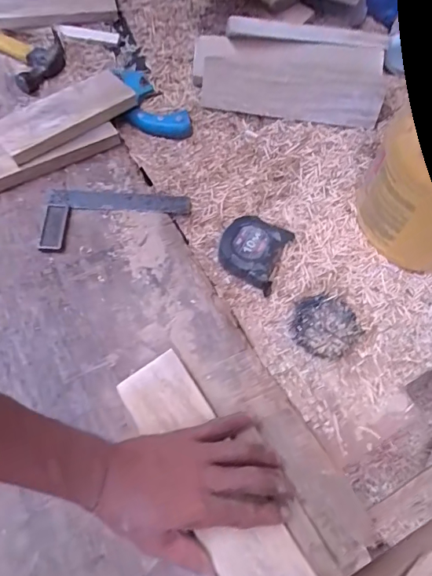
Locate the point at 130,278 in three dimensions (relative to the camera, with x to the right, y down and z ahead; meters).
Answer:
(-0.107, -0.012, 0.557)

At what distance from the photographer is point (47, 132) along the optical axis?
1.986 feet

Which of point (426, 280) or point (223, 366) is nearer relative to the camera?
point (223, 366)

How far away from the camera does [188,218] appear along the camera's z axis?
0.622m

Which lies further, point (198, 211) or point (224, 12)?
point (224, 12)

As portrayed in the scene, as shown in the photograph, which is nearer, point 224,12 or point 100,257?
point 100,257

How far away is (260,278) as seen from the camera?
1.833 feet

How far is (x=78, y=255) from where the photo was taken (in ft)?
1.877

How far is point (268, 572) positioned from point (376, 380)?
9.80 inches

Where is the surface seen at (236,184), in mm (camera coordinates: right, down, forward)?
(30, -152, 648)

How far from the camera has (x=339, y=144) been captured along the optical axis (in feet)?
2.128

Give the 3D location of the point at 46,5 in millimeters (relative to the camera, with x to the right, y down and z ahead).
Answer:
(-260, -433, 682)

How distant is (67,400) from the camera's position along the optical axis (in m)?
0.480

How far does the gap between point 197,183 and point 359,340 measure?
0.319 m

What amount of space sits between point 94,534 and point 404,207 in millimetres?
474

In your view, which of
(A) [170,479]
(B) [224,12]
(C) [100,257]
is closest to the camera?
(A) [170,479]

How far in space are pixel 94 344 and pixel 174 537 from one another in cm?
22.3

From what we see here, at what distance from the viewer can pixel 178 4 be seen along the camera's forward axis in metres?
0.798

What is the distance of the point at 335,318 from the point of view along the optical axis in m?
0.538

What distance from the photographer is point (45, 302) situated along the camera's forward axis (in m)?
0.534

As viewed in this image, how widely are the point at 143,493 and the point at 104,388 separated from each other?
15.2 cm

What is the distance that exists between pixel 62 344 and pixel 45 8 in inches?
21.33

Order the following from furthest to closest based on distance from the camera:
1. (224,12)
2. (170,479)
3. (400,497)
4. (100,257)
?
1. (224,12)
2. (100,257)
3. (400,497)
4. (170,479)
